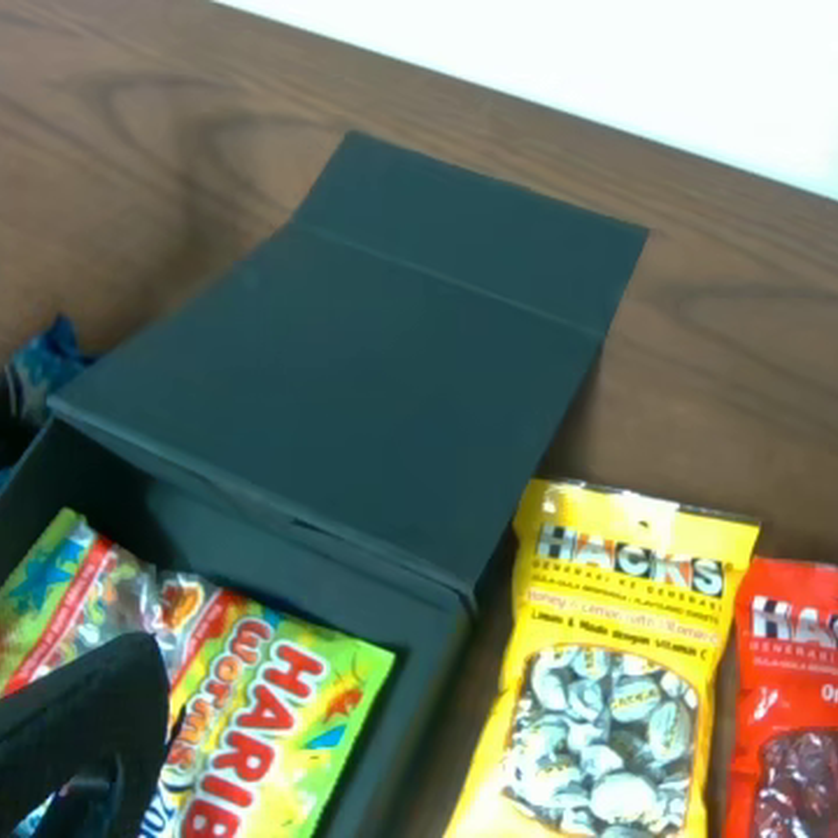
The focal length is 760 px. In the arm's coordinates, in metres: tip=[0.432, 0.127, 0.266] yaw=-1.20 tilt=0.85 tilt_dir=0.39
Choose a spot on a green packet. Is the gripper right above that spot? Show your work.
Green packet: at (275, 678)
Spot straight below the gripper: (533, 738)
Error right in the picture ≈ -0.116 m
Error up in the picture ≈ 0.024 m
Picture right, in the arm's axes = (cos(yaw), sin(yaw)) = (cos(-1.20), sin(-1.20)) = (0.362, -0.932)
Picture up, in the arm's axes = (-sin(yaw), cos(yaw)) = (0.932, 0.362)
Move = error right × picture right + error up × picture up = -0.116 × (0.362, -0.932) + 0.024 × (0.932, 0.362) = (-0.020, 0.117) m
New position = tip + move = (0.432, 0.127) + (-0.020, 0.117) = (0.412, 0.244) m
Distance to move = √((-0.020)² + 0.117²) = 0.119 m
Lined up (within 0.02 m)? 0.119 ≥ 0.02, so no
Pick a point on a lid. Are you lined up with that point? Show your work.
Lid: at (357, 382)
Spot straight below the gripper: (533, 738)
Error right in the picture ≈ -0.085 m
Error up in the picture ≈ 0.154 m
Picture right, in the arm's axes = (cos(yaw), sin(yaw)) = (cos(-1.20), sin(-1.20)) = (0.362, -0.932)
Picture up, in the arm's axes = (-sin(yaw), cos(yaw)) = (0.932, 0.362)
Move = error right × picture right + error up × picture up = -0.085 × (0.362, -0.932) + 0.154 × (0.932, 0.362) = (0.113, 0.135) m
New position = tip + move = (0.432, 0.127) + (0.113, 0.135) = (0.545, 0.262) m
Distance to move = √(0.113² + 0.135²) = 0.176 m
Lined up (within 0.02 m)? 0.176 ≥ 0.02, so no
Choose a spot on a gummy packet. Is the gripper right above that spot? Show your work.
Gummy packet: at (834, 620)
Spot straight below the gripper: (533, 738)
Error right in the picture ≈ 0.135 m
Error up in the picture ≈ 0.050 m
Picture right, in the arm's axes = (cos(yaw), sin(yaw)) = (cos(-1.20), sin(-1.20)) = (0.362, -0.932)
Picture up, in the arm's axes = (-sin(yaw), cos(yaw)) = (0.932, 0.362)
Move = error right × picture right + error up × picture up = 0.135 × (0.362, -0.932) + 0.050 × (0.932, 0.362) = (0.095, -0.108) m
New position = tip + move = (0.432, 0.127) + (0.095, -0.108) = (0.527, 0.019) m
Distance to move = √(0.095² + (-0.108)²) = 0.144 m
Lined up (within 0.02 m)? 0.144 ≥ 0.02, so no
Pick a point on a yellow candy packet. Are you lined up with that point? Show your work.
Yellow candy packet: at (631, 559)
Spot straight below the gripper: (533, 738)
Error right in the picture ≈ 0.045 m
Error up in the picture ≈ 0.077 m
Picture right, in the arm's axes = (cos(yaw), sin(yaw)) = (cos(-1.20), sin(-1.20)) = (0.362, -0.932)
Picture up, in the arm's axes = (-sin(yaw), cos(yaw)) = (0.932, 0.362)
Move = error right × picture right + error up × picture up = 0.045 × (0.362, -0.932) + 0.077 × (0.932, 0.362) = (0.088, -0.014) m
New position = tip + move = (0.432, 0.127) + (0.088, -0.014) = (0.520, 0.113) m
Distance to move = √(0.088² + (-0.014)²) = 0.089 m
Lined up (within 0.02 m)? 0.089 ≥ 0.02, so no
